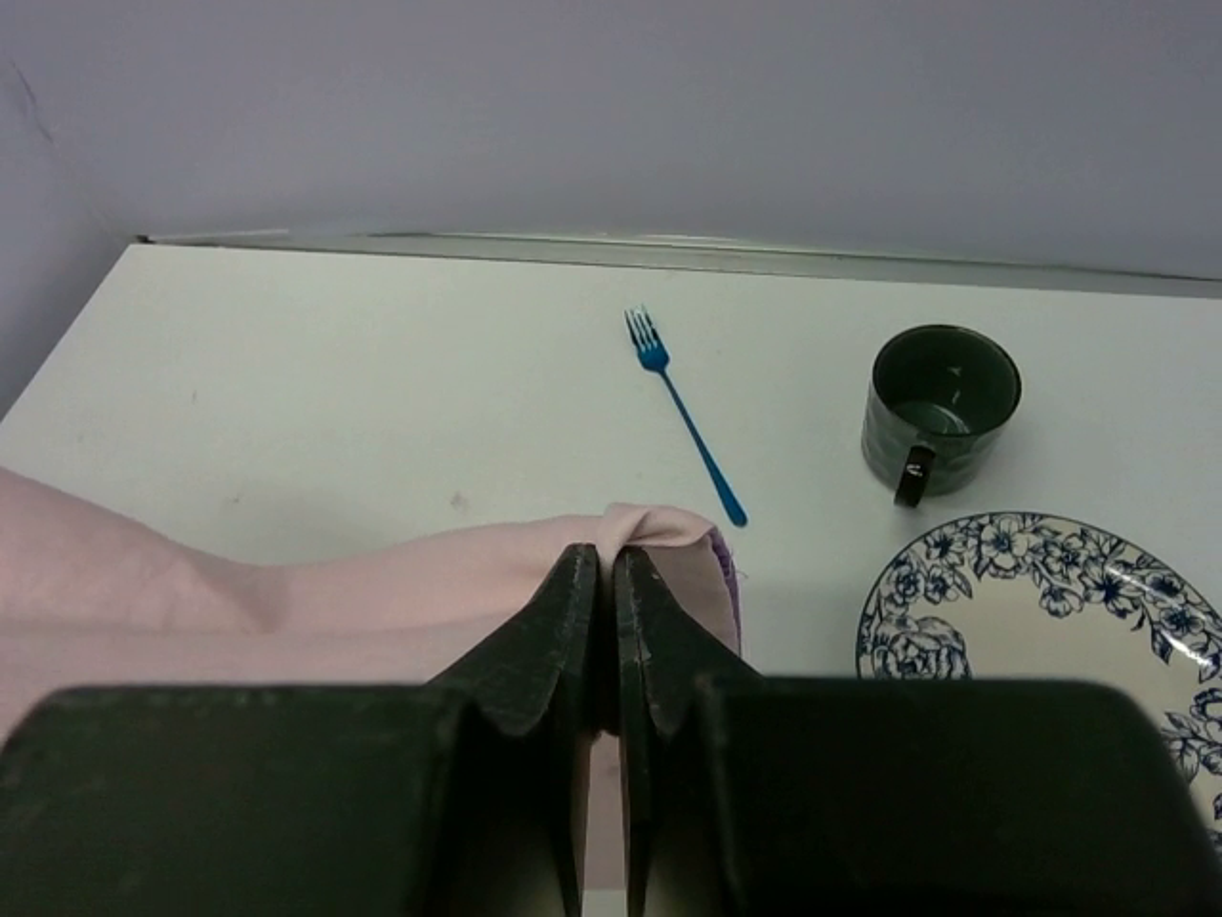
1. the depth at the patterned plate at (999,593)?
Roughly 478mm.
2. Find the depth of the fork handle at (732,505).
The camera is 544mm from the fork handle at (732,505).
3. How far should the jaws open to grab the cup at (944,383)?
I'd put it at 83mm.
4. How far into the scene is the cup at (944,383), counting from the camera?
Around 519mm.
